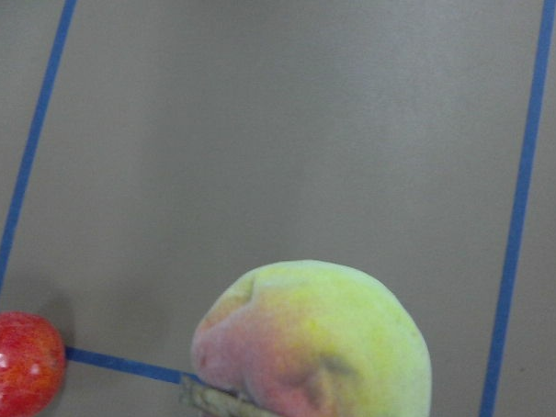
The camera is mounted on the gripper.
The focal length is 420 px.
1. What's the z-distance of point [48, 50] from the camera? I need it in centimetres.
36.2 cm
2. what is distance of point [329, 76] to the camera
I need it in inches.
13.7 in
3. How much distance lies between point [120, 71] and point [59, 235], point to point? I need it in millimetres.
146 mm
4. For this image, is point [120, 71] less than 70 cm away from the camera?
yes
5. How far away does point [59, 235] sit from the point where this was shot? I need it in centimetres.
34.4 cm
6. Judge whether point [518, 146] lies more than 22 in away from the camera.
no
